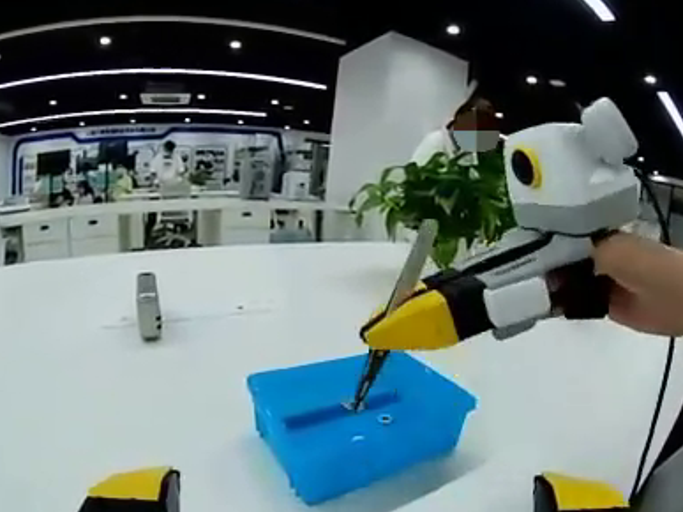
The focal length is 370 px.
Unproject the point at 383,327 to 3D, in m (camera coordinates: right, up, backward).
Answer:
(0.022, -0.036, -0.186)

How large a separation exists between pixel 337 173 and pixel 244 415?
334.9 cm

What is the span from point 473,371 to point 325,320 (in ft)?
0.814

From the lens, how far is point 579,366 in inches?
18.05

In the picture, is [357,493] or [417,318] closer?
[417,318]

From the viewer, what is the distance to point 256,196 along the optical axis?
3224mm

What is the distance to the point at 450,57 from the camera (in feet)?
9.840

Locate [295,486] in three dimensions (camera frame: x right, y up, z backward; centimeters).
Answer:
(-3.4, -16.0, -22.4)

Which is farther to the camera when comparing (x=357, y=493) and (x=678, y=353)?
(x=678, y=353)

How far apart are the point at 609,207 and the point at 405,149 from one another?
2976 millimetres

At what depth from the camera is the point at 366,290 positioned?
0.768m

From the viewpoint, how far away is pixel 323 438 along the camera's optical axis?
0.964 ft

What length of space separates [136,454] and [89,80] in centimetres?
570.7

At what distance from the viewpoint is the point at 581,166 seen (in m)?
0.163

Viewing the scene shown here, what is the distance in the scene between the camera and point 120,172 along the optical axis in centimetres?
440.3

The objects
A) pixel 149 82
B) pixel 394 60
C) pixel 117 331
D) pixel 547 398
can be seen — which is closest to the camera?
pixel 547 398

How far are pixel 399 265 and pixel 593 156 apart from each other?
858 mm

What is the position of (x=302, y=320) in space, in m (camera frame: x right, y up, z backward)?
(-0.062, -0.101, -0.579)

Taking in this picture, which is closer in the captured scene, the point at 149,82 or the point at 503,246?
the point at 503,246

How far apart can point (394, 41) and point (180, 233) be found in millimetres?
3343

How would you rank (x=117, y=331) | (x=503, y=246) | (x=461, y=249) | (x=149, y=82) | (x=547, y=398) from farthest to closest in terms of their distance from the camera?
(x=149, y=82) > (x=461, y=249) > (x=117, y=331) > (x=547, y=398) > (x=503, y=246)

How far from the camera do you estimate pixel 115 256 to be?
0.912 m

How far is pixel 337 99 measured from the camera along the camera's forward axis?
11.614 ft
